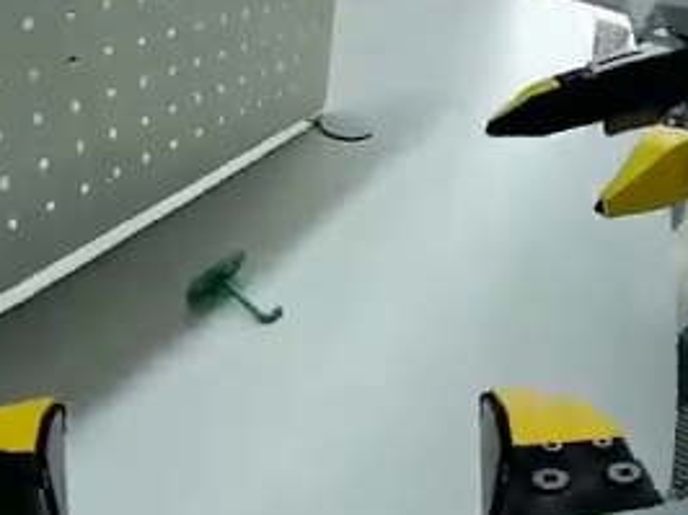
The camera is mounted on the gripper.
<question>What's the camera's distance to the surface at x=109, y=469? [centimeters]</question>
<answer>21.0 cm from the camera.</answer>
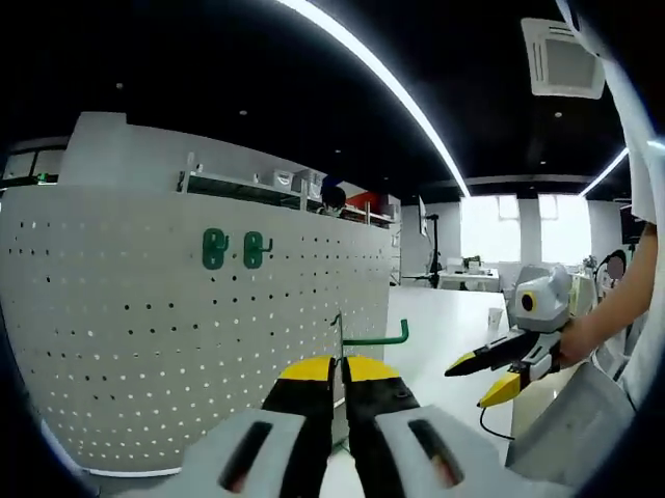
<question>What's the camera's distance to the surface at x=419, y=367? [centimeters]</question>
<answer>52.3 cm from the camera.</answer>
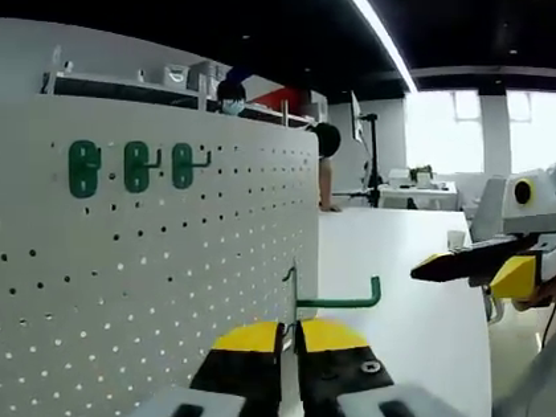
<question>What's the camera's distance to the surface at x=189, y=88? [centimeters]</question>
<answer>249.4 cm from the camera.</answer>
